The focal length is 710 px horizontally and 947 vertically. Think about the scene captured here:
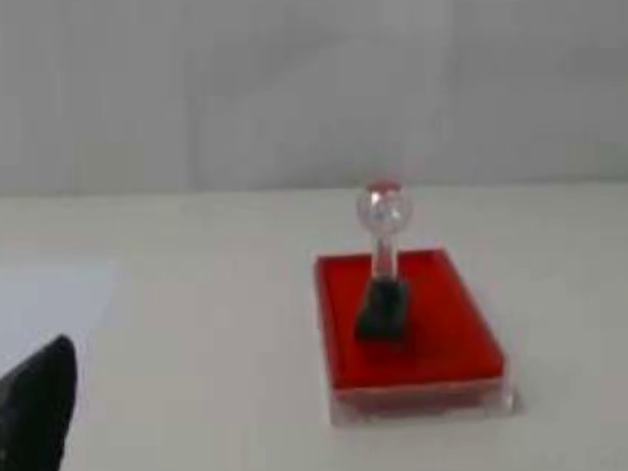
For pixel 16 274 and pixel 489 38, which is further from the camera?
pixel 489 38

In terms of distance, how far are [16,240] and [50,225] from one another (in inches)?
1.12

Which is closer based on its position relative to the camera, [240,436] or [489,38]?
[240,436]

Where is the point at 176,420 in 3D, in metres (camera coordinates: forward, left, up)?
(0.346, 0.066, -0.067)

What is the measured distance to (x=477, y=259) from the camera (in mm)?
492

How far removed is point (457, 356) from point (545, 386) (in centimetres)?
4.7

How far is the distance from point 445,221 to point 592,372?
186mm

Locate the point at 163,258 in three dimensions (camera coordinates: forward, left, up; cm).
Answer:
(50.3, 10.6, -1.2)

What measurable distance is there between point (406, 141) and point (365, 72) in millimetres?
58

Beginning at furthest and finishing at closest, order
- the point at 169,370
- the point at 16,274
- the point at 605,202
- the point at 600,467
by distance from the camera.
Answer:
1. the point at 605,202
2. the point at 16,274
3. the point at 169,370
4. the point at 600,467

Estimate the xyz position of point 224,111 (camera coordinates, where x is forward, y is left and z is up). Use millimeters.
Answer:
(602, 76, 79)

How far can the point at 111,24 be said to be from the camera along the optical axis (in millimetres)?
582

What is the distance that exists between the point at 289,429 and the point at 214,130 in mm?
307

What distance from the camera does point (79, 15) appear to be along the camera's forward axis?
22.82 inches

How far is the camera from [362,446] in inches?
13.03

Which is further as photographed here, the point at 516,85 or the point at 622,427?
the point at 516,85

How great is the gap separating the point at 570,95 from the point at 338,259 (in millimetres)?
273

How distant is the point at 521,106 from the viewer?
603mm

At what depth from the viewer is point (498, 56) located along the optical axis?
593 millimetres

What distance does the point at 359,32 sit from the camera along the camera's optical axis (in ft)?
1.924

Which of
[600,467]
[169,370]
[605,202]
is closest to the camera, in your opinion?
[600,467]

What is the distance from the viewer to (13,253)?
19.98 inches

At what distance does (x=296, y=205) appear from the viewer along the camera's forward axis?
1.886 ft
